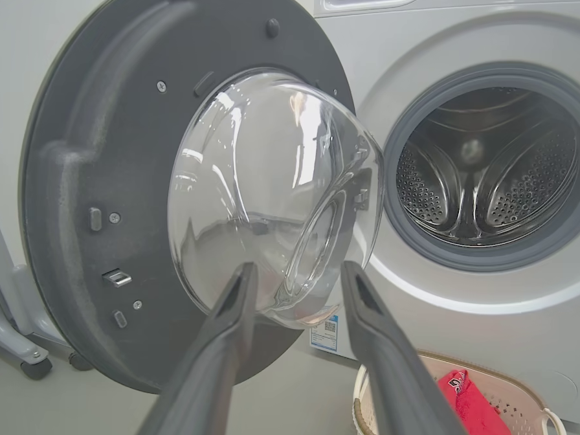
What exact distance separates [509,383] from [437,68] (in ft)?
1.647

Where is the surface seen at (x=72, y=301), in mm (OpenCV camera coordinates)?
(-140, 54, 199)

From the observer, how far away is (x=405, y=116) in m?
0.502

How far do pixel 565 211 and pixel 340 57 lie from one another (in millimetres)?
414

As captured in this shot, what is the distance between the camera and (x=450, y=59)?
452mm

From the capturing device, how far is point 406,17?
442 millimetres

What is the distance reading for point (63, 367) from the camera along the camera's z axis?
1.885 ft

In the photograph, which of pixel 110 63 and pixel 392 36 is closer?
pixel 110 63

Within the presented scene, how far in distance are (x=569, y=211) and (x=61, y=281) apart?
625 mm

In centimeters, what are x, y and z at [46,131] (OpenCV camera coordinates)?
(-14.1, -5.0, 18.3)

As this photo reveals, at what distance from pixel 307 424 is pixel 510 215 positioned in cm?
49.7

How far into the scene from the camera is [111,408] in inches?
20.51

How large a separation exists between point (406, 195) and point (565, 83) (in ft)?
0.862

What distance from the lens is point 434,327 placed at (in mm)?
594

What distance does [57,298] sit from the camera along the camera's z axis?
7.67 inches

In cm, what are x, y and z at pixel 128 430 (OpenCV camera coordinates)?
(-26.2, 34.5, 48.5)

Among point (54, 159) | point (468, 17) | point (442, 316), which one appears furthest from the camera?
point (442, 316)

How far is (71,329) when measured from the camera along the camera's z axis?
20.3 centimetres

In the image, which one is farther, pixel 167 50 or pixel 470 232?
pixel 470 232

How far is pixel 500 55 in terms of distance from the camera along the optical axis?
0.428 metres

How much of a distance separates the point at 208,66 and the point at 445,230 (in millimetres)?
477

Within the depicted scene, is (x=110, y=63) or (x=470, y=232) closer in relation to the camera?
(x=110, y=63)

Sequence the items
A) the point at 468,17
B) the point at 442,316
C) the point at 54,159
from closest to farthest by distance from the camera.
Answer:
the point at 54,159, the point at 468,17, the point at 442,316
